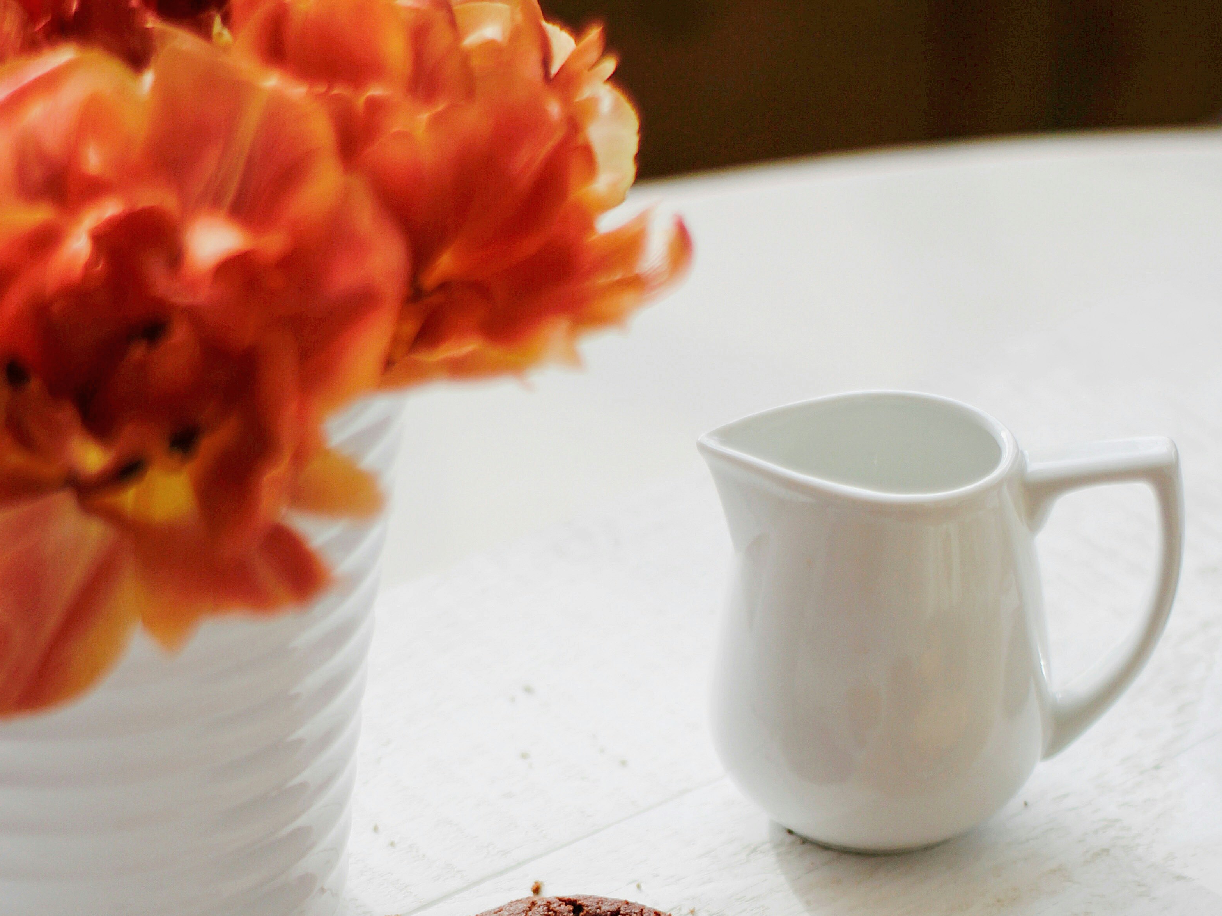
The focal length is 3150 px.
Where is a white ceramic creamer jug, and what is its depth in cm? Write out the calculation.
Location: (901, 610)
Edges: (832, 840), (965, 409)
Size in the image = sqrt((965 - 832)**2 + (840 - 409)**2) = 451 px
Real size ~ 9.5 cm
Depth = focal length * real size / size in the image = 3150 * 9.5 / 451 = 66.4 cm
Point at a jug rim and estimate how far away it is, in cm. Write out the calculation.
Location: (843, 484)
Edges: (697, 445), (1022, 462)
Size in the image = sqrt((1022 - 697)**2 + (462 - 445)**2) = 325 px
Real size ~ 6.7 cm
Depth = focal length * real size / size in the image = 3150 * 6.7 / 325 = 64.9 cm
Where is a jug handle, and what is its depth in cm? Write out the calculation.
Location: (1164, 581)
Edges: (1075, 739), (1125, 439)
Size in the image = sqrt((1125 - 1075)**2 + (739 - 439)**2) = 304 px
Real size ~ 6.5 cm
Depth = focal length * real size / size in the image = 3150 * 6.5 / 304 = 67.4 cm
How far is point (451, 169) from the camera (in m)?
0.539
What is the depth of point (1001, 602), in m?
0.658
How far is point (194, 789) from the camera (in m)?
0.592
